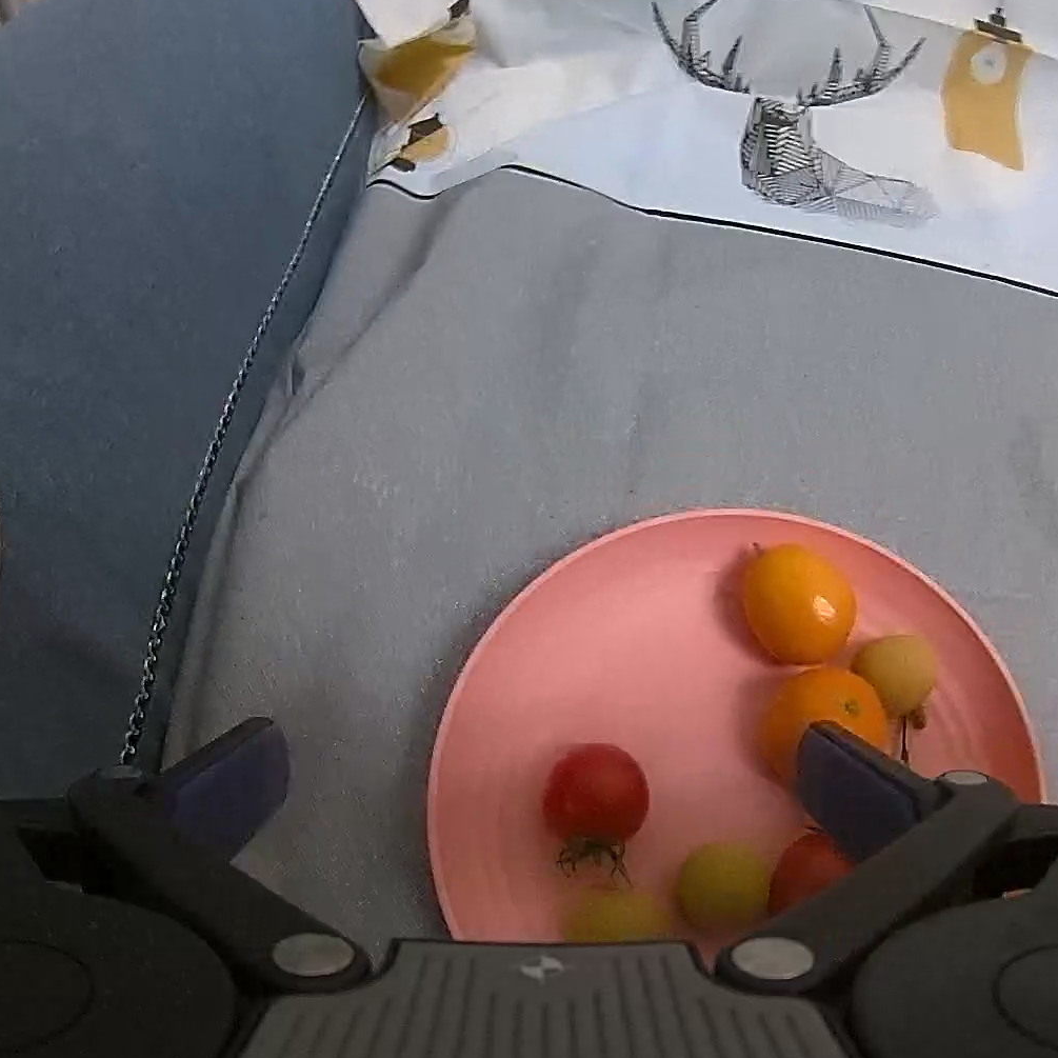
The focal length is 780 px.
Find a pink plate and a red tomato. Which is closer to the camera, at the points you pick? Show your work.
Pink plate: at (632, 634), depth ~ 25.6 cm
Red tomato: at (594, 793), depth ~ 21.0 cm
Comparison: 21.0 < 25.6
Closer: red tomato
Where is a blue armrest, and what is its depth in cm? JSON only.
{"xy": [75, 255], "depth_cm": 18.7}
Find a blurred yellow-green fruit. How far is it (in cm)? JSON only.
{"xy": [622, 914], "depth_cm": 20.4}
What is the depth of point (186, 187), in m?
0.231
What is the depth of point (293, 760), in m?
0.223
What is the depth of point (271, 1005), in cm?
5.2
